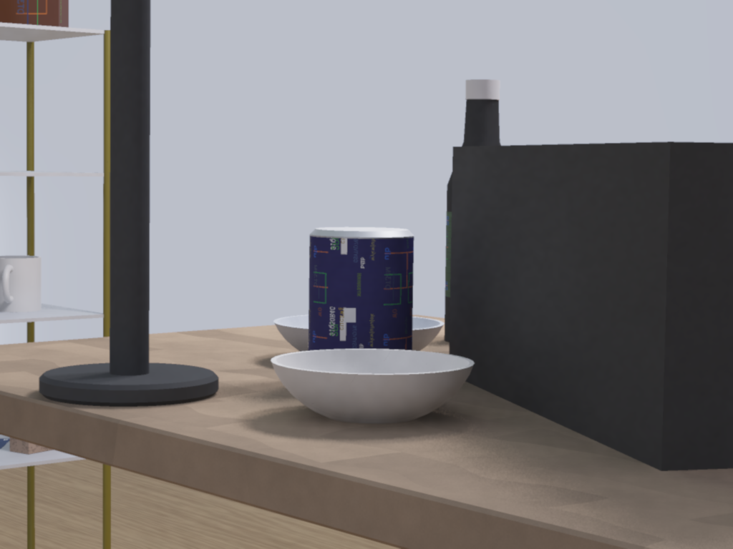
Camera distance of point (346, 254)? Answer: Approx. 108.9 centimeters.
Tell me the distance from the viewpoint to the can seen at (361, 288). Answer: Approx. 108.9 centimeters.
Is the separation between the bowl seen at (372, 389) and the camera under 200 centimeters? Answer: Yes.
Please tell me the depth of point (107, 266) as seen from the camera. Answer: Approx. 232.2 centimeters.
